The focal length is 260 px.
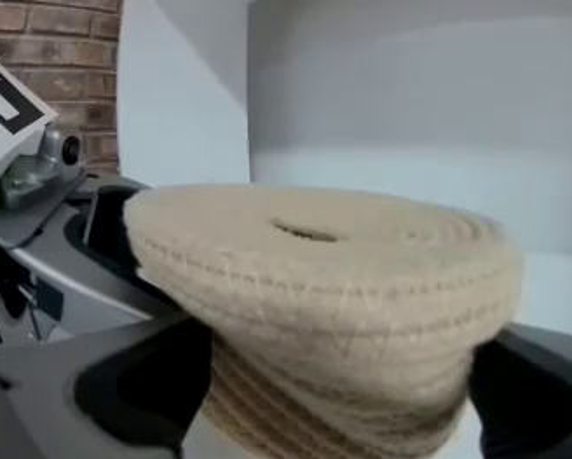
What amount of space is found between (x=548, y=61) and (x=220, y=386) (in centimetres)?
45.8

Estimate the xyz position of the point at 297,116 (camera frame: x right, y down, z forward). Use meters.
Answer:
(0.017, -0.235, 0.520)

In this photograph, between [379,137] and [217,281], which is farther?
[379,137]

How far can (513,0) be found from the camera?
19.0cm

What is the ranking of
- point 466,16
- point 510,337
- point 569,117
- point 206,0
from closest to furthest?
point 510,337 → point 569,117 → point 466,16 → point 206,0

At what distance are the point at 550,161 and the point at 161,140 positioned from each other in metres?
0.590

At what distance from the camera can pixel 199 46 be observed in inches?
16.06

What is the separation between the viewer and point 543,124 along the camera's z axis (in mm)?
224

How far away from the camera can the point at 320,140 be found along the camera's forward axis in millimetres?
497

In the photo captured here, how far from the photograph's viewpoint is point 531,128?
0.779ft

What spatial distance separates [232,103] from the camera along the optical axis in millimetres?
490

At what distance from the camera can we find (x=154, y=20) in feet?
1.123

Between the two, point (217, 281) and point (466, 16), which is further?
point (466, 16)

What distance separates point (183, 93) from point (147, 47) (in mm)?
96

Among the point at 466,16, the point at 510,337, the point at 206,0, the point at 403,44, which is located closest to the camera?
the point at 510,337

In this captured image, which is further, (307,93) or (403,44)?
(307,93)

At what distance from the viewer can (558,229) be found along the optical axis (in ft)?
0.799

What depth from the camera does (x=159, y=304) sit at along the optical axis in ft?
0.362

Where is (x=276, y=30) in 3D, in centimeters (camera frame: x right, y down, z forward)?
(-4.1, -43.7, 49.7)

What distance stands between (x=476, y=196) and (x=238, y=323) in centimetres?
39.3

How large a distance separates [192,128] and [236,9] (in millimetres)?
255

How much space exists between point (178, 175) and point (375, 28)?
16.67 inches

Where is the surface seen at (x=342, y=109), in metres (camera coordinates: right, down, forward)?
(0.097, -0.219, 0.440)
